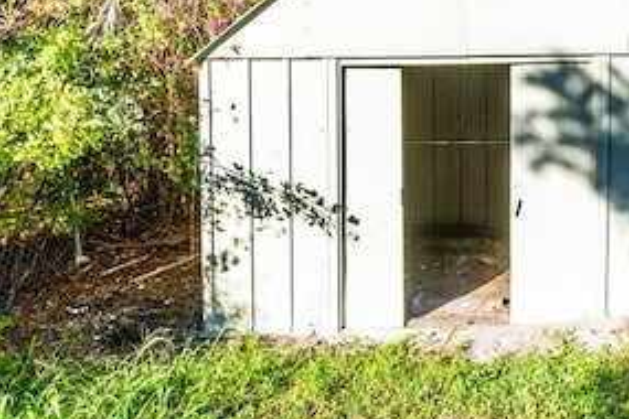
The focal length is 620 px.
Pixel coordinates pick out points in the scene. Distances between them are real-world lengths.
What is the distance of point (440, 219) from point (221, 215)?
3219mm

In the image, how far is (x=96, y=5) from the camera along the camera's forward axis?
15.3ft

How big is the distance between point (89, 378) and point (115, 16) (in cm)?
231

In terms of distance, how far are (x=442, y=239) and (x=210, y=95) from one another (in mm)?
3253

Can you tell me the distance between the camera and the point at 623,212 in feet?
11.5

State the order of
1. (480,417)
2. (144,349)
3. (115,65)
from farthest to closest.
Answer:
(115,65) → (144,349) → (480,417)

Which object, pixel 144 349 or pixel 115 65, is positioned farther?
pixel 115 65

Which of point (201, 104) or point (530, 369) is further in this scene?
point (201, 104)

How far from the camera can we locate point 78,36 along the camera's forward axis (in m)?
4.02

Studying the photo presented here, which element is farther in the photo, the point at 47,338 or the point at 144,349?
the point at 47,338

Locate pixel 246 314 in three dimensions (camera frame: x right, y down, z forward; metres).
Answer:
(-0.36, 0.61, 4.12)

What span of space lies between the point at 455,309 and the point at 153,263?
2569mm

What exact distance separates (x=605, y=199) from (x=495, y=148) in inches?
109

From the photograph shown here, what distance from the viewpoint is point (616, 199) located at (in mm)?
3494

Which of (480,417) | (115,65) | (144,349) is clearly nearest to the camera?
(480,417)

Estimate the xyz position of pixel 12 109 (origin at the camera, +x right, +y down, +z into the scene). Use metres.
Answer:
(-1.59, -0.59, 3.81)

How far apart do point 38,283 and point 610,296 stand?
402 cm

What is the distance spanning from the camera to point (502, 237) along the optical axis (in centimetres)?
613

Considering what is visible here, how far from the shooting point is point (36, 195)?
4716 millimetres

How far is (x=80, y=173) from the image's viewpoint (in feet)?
16.3

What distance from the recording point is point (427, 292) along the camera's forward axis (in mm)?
4790

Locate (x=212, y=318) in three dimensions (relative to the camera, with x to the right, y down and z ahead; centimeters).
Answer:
(-56, 63, 416)

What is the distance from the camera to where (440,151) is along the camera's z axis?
6.45 meters
